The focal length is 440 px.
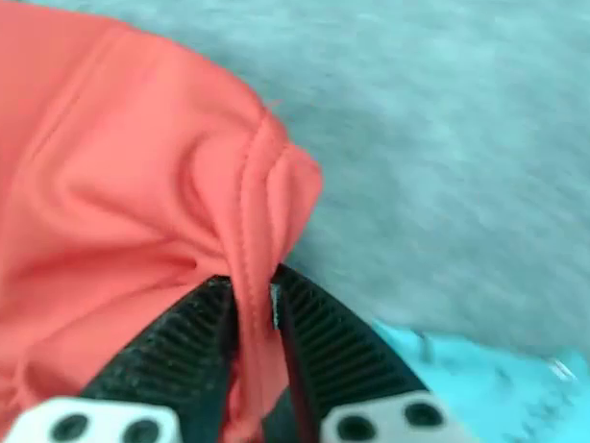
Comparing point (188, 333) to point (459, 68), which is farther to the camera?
point (459, 68)

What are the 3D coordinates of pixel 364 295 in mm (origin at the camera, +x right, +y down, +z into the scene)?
(33, 35, 205)

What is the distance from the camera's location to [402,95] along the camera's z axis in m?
0.19

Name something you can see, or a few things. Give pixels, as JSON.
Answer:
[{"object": "red shirt", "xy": [133, 204]}]

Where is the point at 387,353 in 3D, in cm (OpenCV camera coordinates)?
(2.0, 2.8, 9.5)

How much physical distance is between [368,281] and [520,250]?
7.3 cm

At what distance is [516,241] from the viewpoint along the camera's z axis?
207mm

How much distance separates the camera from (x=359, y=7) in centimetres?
17.9

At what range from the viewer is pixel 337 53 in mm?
182

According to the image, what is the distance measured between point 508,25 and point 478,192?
72mm

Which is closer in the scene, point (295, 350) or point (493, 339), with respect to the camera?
point (295, 350)

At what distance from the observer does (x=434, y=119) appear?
0.626ft

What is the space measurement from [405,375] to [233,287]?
0.05 metres

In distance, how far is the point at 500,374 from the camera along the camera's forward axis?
20.0cm

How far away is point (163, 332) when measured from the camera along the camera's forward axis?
9.8 cm

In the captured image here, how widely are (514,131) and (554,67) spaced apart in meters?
0.03

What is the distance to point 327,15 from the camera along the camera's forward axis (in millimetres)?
179

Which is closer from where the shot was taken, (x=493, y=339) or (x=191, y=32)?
(x=191, y=32)
